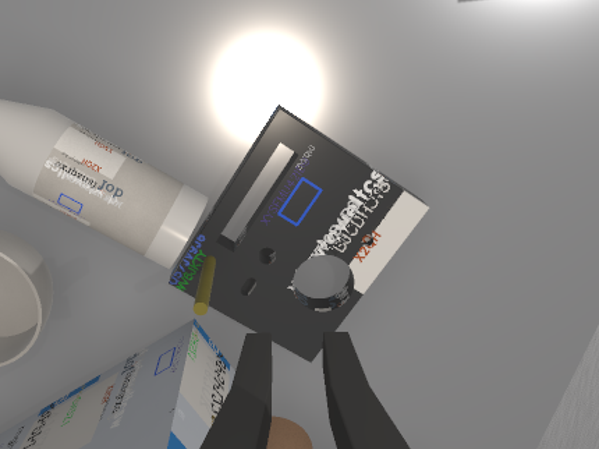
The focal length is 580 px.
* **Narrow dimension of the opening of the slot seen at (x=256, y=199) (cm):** 1.2
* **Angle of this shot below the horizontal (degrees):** 72
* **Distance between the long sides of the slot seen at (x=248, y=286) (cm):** 0.6
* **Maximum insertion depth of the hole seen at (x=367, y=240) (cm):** 0.7
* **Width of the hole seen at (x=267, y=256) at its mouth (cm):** 1.0
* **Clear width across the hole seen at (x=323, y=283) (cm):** 3.6
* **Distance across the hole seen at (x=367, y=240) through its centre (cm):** 0.7
